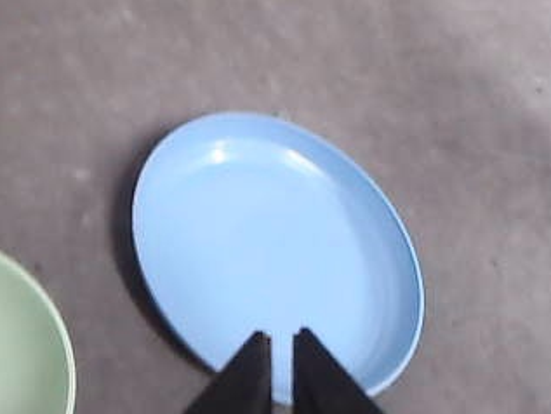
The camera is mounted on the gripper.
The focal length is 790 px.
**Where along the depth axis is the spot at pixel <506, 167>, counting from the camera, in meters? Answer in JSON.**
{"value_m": 0.684}

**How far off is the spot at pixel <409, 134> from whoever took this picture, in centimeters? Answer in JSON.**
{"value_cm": 64.2}

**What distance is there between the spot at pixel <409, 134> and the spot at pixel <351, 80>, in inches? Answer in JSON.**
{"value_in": 2.6}

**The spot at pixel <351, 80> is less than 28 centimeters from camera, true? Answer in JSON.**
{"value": false}

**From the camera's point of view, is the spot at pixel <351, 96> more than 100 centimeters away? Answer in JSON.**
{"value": false}

